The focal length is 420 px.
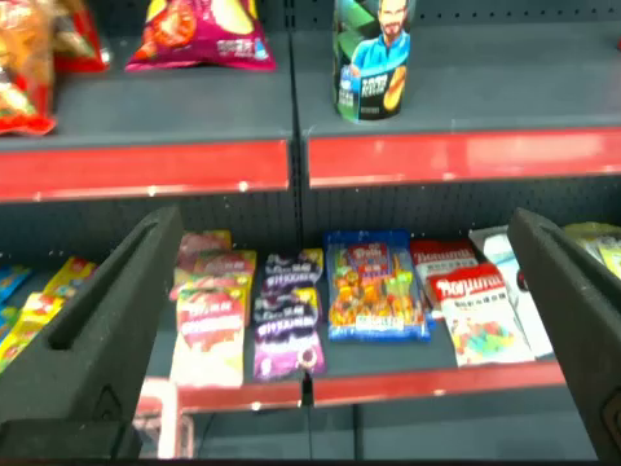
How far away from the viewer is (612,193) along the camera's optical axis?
0.809m

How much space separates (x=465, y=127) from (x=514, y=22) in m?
0.349

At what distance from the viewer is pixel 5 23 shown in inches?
14.76

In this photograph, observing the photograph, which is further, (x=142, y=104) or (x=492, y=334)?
(x=492, y=334)

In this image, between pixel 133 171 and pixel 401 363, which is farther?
pixel 401 363

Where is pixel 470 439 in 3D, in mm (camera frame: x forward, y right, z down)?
(938, 361, 466)

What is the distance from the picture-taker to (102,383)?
8.0 centimetres

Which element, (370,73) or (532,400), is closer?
(370,73)

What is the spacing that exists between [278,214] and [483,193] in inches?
15.01

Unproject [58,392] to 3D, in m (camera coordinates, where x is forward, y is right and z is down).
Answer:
(0.071, -0.043, 0.027)

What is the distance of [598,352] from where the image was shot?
8.6 centimetres

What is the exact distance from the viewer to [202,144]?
1.114 ft

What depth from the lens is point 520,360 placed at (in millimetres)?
639

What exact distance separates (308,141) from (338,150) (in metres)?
0.025

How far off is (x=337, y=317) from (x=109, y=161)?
423 mm

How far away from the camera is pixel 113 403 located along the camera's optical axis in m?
0.085

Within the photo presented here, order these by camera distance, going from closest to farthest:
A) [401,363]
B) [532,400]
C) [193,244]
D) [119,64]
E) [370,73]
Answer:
[370,73], [119,64], [401,363], [193,244], [532,400]

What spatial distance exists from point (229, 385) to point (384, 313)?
0.852ft

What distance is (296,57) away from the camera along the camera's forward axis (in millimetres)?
483

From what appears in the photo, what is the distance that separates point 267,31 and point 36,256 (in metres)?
0.618

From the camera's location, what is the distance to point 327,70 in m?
0.445

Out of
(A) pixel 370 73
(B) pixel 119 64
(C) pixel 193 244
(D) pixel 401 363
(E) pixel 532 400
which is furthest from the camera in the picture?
(E) pixel 532 400

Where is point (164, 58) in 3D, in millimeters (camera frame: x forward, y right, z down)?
(465, -160, -192)
